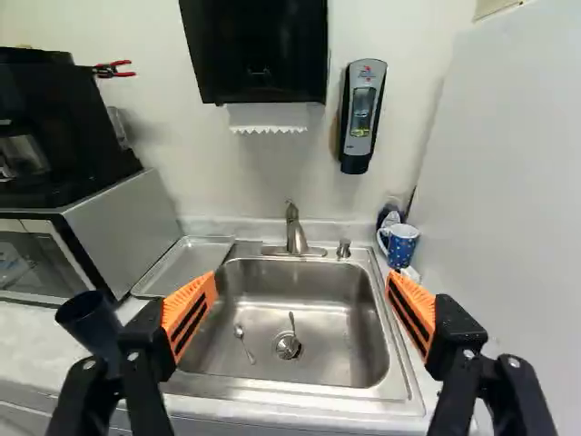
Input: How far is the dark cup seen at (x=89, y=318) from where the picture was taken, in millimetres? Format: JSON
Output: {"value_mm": 434}
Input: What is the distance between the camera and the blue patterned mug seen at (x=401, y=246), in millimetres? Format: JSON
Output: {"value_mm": 694}
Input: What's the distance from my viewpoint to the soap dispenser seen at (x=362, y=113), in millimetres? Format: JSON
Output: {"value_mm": 600}
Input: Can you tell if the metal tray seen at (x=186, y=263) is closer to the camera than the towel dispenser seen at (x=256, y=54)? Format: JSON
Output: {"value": false}
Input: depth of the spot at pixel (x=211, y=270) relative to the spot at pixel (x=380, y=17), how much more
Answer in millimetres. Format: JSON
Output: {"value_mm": 224}
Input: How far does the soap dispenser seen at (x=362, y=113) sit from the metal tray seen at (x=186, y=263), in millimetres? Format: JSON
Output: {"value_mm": 778}
